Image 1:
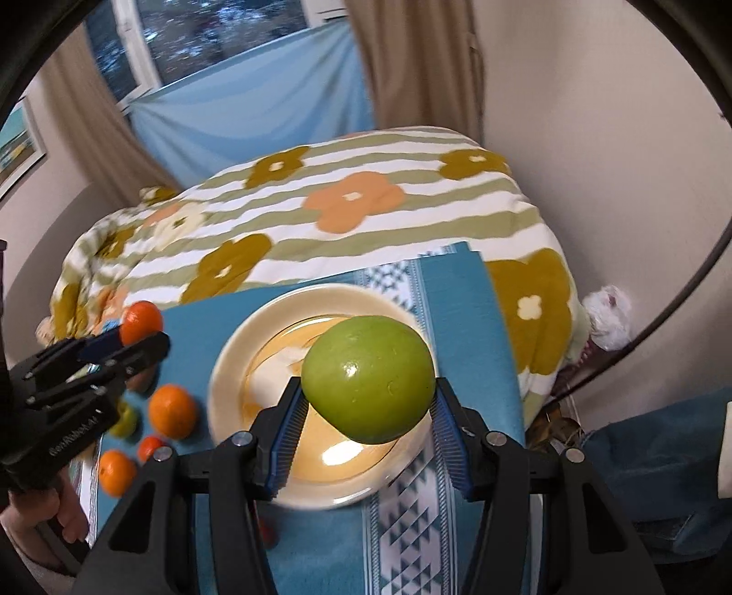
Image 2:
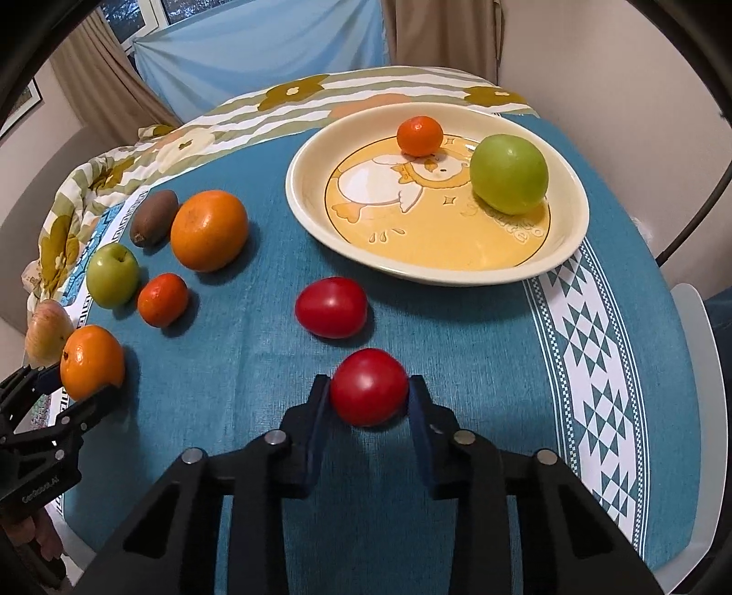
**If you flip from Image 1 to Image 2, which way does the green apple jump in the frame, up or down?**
up

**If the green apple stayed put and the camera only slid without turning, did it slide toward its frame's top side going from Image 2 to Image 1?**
yes

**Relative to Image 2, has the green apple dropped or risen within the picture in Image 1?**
dropped

